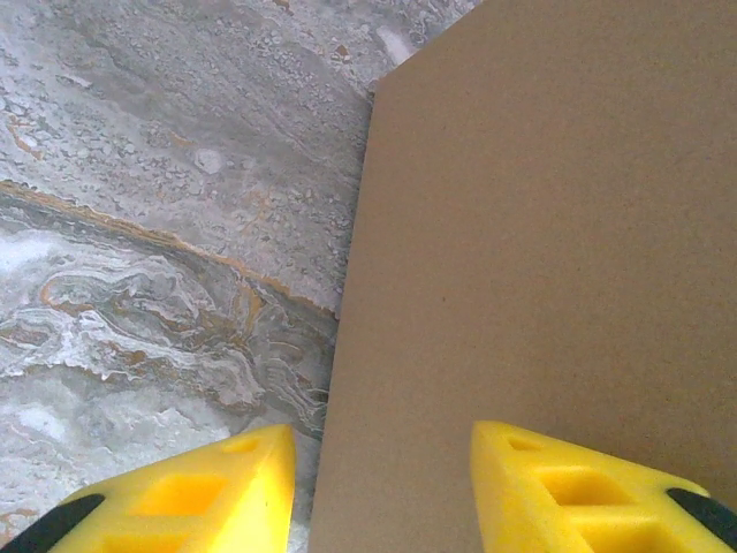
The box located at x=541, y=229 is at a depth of 10.9cm.
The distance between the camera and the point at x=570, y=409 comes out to 9.3cm.
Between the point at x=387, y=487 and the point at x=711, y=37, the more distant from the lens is the point at x=387, y=487.
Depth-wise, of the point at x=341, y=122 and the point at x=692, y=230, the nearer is the point at x=692, y=230.
